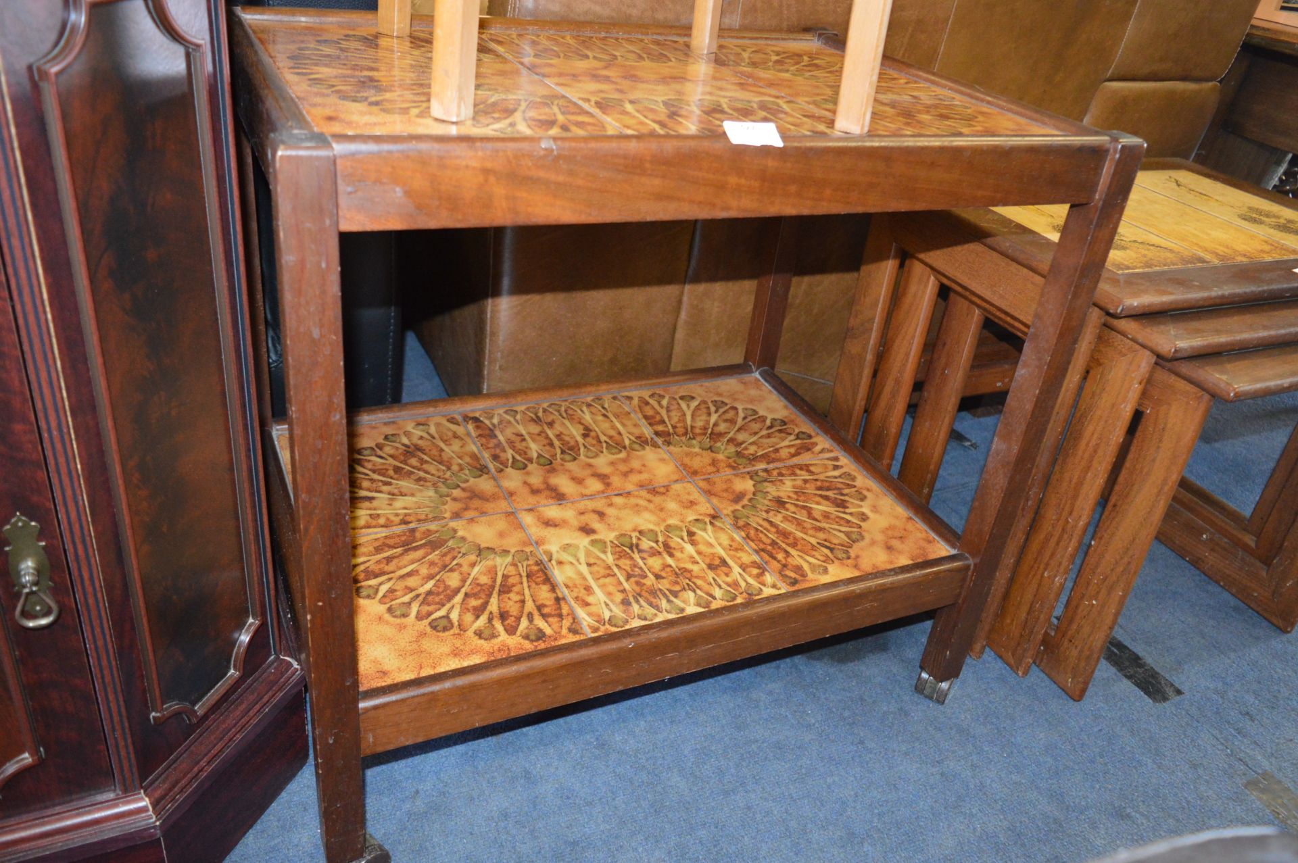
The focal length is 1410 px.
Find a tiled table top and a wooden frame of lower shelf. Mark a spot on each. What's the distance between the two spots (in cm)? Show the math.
Tiled table top: at (600, 88), depth ≈ 113.7 cm
Wooden frame of lower shelf: at (654, 638), depth ≈ 122.3 cm
Gap in the image plane ≈ 45.9 cm
Depth gap = 122.3 - 113.7 = 8.6 cm
Total distance = sqrt(gap in the image plane^2 + depth gap^2) = sqrt(45.9^2 + 8.6^2) = 46.7 cm
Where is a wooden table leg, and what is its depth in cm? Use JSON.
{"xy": [1028, 414], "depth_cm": 129.8}
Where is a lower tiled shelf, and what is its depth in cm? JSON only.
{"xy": [604, 520], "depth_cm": 138.4}
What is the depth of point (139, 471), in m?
1.049
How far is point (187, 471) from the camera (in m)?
1.094
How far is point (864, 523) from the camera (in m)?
1.431
